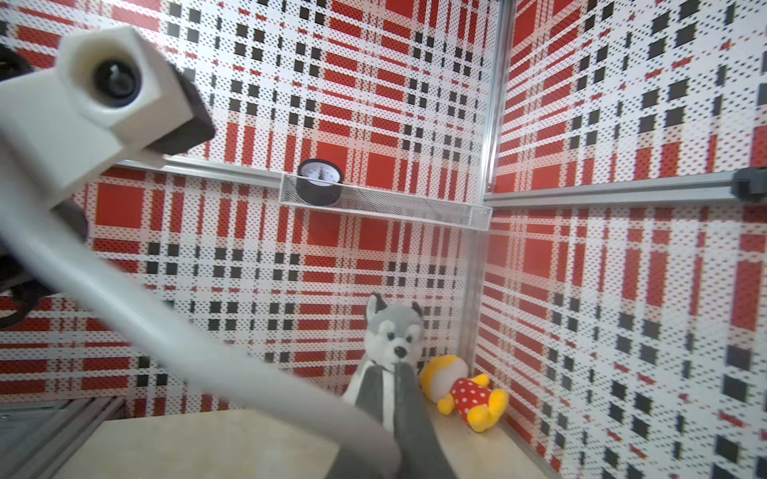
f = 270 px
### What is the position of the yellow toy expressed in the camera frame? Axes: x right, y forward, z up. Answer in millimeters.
(155, 566, -311)

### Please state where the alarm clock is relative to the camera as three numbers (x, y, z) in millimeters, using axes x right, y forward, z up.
(-120, 495, 72)

